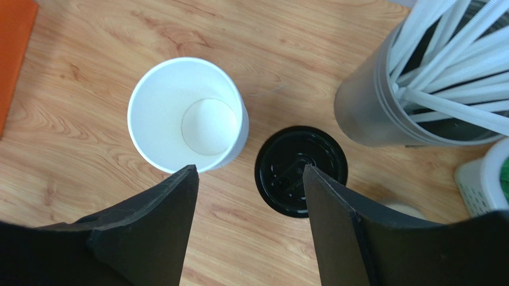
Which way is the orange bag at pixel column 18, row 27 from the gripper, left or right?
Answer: left
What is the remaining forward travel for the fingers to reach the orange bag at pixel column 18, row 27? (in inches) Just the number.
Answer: 10.7
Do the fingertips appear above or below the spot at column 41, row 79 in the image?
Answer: below
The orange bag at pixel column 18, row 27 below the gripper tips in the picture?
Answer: no
